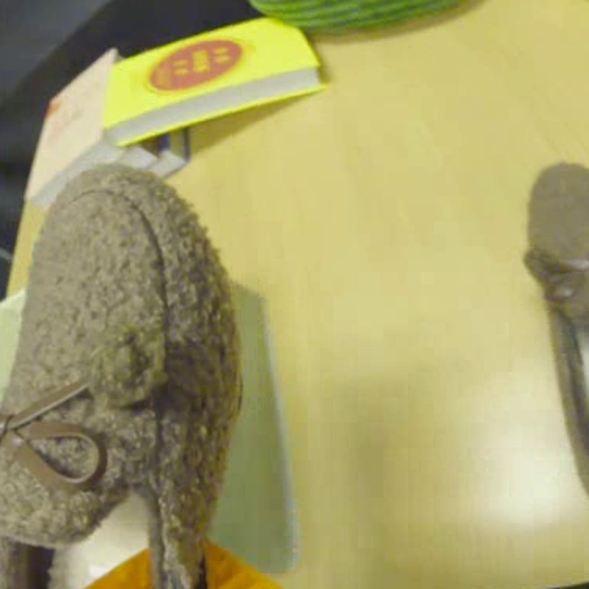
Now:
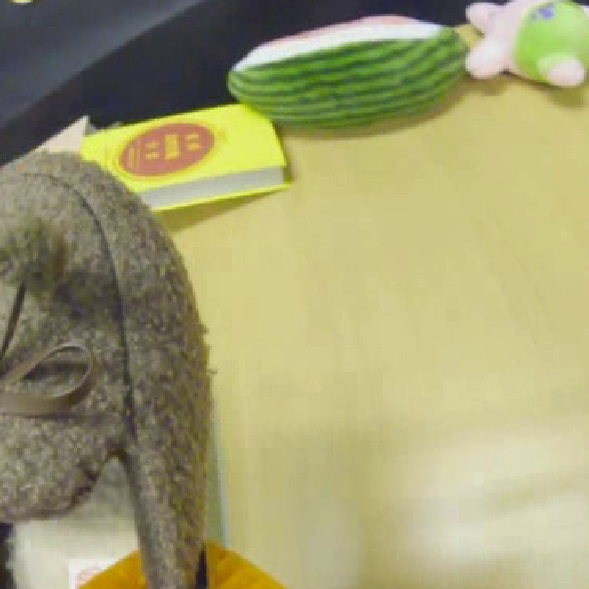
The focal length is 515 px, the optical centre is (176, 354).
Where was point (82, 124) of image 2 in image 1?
[110, 56]
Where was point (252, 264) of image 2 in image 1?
[296, 164]
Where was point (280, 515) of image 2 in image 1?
[336, 434]
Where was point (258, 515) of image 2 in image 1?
[312, 435]
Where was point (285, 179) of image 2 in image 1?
[320, 81]
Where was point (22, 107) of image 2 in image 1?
[50, 48]
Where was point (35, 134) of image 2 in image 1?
[66, 72]
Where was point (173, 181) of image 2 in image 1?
[205, 90]
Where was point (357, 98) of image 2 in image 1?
out of view
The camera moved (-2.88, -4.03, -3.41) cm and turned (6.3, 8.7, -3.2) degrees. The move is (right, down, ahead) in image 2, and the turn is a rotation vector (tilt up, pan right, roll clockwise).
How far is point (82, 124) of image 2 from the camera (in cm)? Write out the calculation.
Same point in image 1: (110, 56)
Lens distortion: too large to triangulate
Depth ≈ 76.2 cm
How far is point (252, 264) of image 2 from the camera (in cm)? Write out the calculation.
Same point in image 1: (296, 164)
Lens distortion: too large to triangulate
Depth ≈ 55.4 cm
